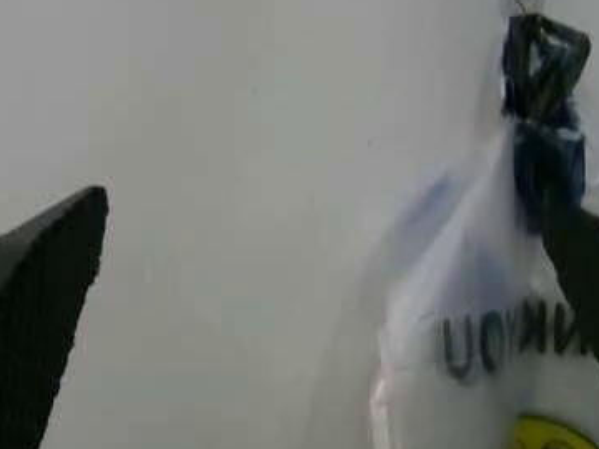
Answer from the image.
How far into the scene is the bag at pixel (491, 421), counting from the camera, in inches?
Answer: Estimated at 15 in.
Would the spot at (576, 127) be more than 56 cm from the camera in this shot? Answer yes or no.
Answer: No.
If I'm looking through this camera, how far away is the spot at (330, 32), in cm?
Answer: The spot at (330, 32) sits about 40 cm away.
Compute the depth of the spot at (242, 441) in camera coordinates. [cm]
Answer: Close to 40 cm.
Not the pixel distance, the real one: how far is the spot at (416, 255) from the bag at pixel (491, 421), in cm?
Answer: approx 10 cm
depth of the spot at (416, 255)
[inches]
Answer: The depth is 15 in.
